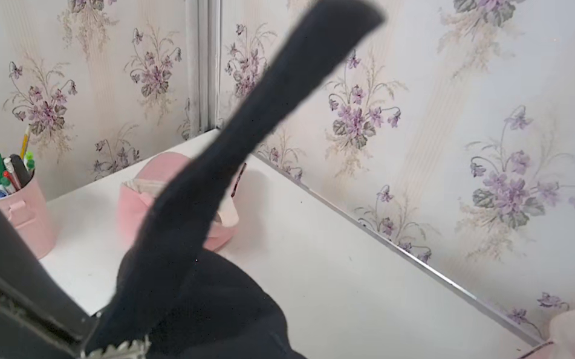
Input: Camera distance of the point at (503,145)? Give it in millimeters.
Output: Around 551 millimeters.
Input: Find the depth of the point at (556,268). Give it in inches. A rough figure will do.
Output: Around 22 inches.
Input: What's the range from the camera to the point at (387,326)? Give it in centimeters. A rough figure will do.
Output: Around 53 centimeters.
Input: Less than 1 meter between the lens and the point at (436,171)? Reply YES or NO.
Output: YES.
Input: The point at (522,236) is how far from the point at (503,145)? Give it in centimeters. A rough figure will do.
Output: Around 10 centimeters.
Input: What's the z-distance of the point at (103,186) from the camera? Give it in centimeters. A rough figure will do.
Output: Around 66 centimeters.
